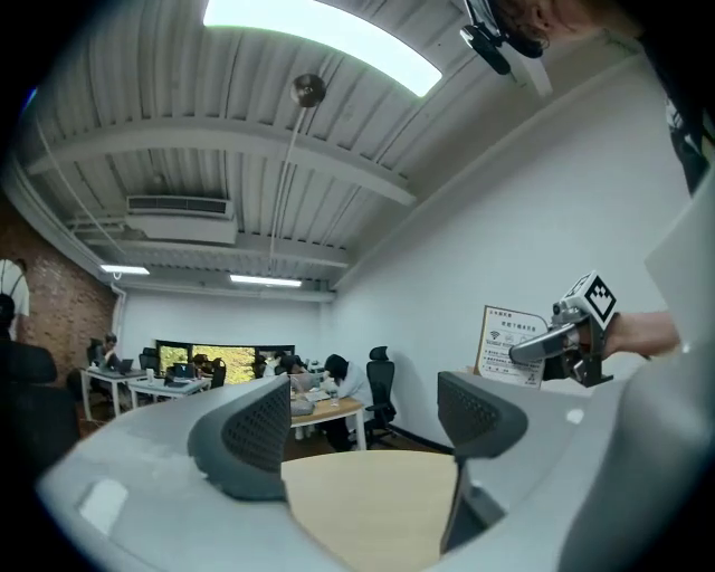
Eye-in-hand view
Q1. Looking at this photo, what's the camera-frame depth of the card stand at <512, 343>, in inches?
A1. 7.7 in

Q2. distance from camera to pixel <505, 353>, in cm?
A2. 19.4 cm

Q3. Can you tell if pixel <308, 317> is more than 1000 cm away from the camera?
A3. no

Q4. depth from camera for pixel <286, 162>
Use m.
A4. 1.031 m

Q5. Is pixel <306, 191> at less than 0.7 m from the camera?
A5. no

